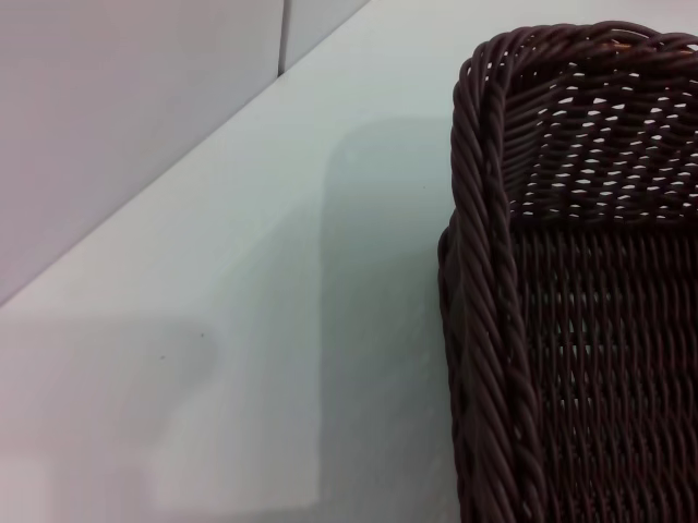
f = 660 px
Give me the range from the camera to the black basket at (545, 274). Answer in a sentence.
The camera is separated from the black basket at (545, 274) by 0.301 meters.
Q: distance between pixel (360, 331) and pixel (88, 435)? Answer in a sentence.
Taking depth into account, pixel (360, 331) and pixel (88, 435) are 0.113 meters apart.
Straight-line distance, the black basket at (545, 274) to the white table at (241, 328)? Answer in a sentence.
The distance from the black basket at (545, 274) to the white table at (241, 328) is 0.138 meters.
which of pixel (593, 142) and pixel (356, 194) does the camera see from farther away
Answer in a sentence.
Of pixel (593, 142) and pixel (356, 194), the one with the larger depth is pixel (356, 194).
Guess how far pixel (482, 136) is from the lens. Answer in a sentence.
The range from the camera to pixel (482, 136) is 0.206 meters.
